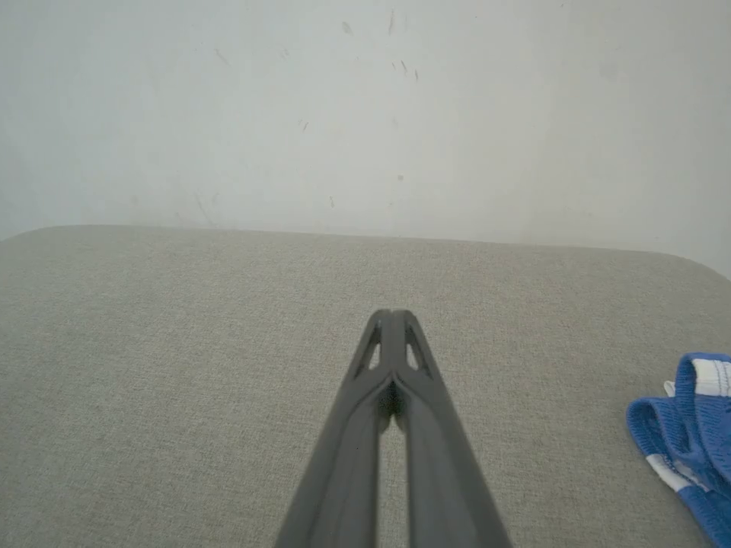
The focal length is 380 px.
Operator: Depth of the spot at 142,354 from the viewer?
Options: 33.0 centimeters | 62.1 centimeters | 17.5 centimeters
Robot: 33.0 centimeters
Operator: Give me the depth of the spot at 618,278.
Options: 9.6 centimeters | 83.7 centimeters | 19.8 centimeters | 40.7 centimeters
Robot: 40.7 centimeters
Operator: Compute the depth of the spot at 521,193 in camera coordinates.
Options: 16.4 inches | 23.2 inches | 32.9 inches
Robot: 23.2 inches
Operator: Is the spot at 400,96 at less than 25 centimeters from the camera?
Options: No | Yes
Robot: No
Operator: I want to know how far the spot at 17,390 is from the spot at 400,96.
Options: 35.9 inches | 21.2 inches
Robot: 21.2 inches
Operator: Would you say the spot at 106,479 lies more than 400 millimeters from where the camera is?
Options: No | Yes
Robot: No
